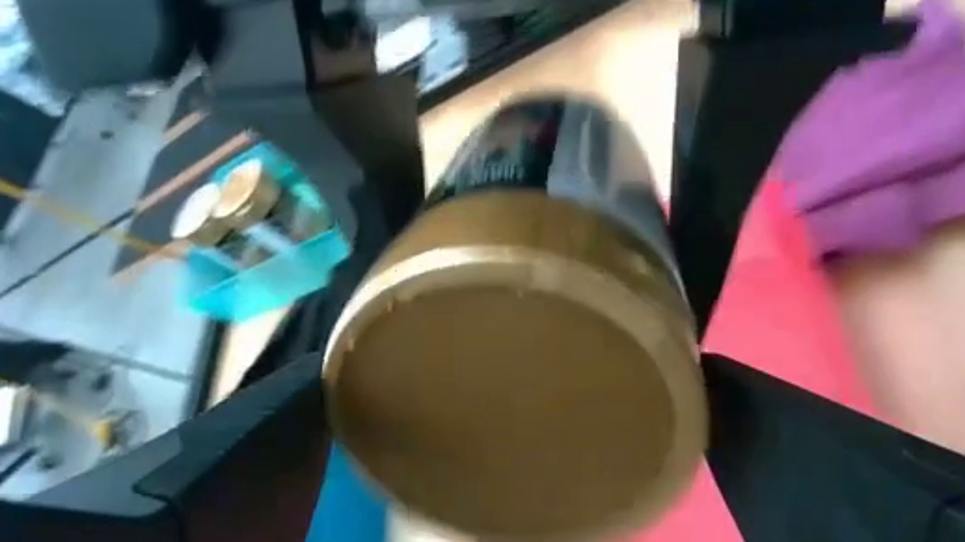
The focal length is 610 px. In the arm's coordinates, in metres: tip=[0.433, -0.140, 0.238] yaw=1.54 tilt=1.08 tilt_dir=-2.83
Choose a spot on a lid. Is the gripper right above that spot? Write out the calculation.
Lid: at (509, 380)
Spot straight below the gripper: (514, 387)
Error right in the picture ≈ 0.009 m
Error up in the picture ≈ -0.010 m
Picture right, in the arm's axes = (cos(yaw), sin(yaw)) = (cos(1.54), sin(1.54)) = (0.031, 1.000)
Picture up, in the arm's axes = (-sin(yaw), cos(yaw)) = (-1.000, 0.031)
Move = error right × picture right + error up × picture up = 0.009 × (0.031, 1.000) + (-0.010) × (-1.000, 0.031) = (0.010, 0.009) m
New position = tip + move = (0.433, -0.140) + (0.010, 0.009) = (0.443, -0.131) m
Length of the move = √(0.010² + 0.009²) = 0.013 m
Lined up (within 0.02 m)? 0.013 < 0.02, so yes
